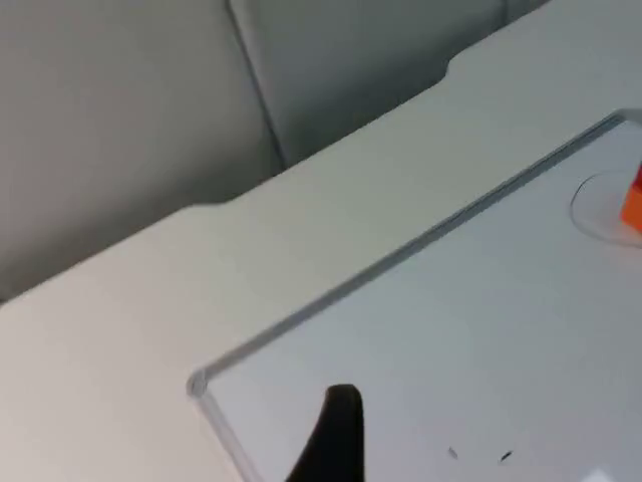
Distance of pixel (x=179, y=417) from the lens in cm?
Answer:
57.3
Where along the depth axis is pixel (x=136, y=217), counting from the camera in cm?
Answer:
76.0
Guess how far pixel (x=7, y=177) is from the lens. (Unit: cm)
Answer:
63.2
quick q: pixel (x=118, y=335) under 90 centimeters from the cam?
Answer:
Yes
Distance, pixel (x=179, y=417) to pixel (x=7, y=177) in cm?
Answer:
30.2
